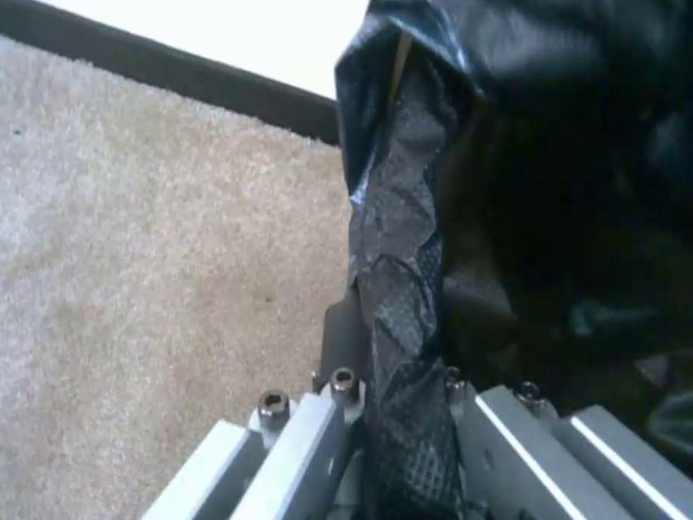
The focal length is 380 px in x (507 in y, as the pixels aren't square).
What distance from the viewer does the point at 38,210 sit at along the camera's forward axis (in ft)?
1.349

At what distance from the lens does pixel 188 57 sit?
1.544ft

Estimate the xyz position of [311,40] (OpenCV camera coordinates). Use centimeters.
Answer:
(-4.1, -19.1, 43.5)

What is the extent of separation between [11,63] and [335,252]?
44.7 cm

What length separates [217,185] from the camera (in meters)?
0.473

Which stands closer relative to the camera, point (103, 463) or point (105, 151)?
point (103, 463)

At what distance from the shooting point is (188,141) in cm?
48.7

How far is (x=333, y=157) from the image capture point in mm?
528

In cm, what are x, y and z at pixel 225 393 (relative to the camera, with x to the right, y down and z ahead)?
(-12.4, 10.3, 38.1)

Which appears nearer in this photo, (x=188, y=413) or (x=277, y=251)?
(x=188, y=413)

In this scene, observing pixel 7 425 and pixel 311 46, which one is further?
pixel 311 46

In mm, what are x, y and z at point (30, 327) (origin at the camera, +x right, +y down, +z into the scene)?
(-311, 50, 365)

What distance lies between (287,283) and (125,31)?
0.304m

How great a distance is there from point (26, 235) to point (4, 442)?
0.164 metres

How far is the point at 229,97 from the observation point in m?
0.504

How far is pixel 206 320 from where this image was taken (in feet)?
1.330

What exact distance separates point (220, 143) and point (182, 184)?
0.222ft

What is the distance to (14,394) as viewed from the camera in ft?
1.117

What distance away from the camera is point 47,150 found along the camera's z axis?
0.441 meters

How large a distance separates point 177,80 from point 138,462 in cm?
35.5

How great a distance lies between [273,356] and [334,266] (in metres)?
0.115
